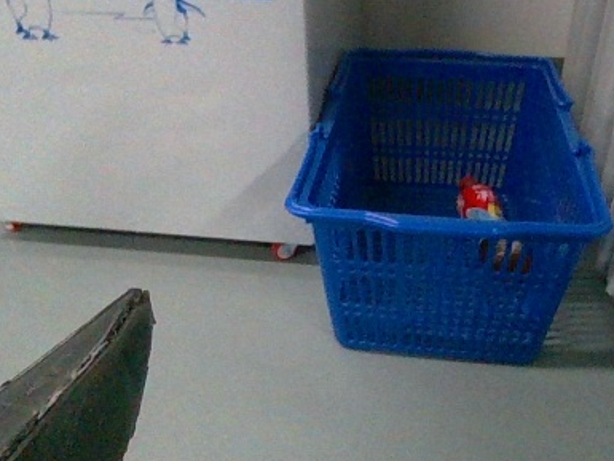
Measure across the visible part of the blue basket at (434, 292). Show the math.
Real size: about 32.9 cm
Edges: (289, 194), (609, 217)
Apparent size = sqrt((609 - 289)^2 + (217 - 194)^2) = 321 px
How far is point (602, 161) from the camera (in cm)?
93.5
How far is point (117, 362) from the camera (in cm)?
8.8
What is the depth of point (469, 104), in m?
1.026
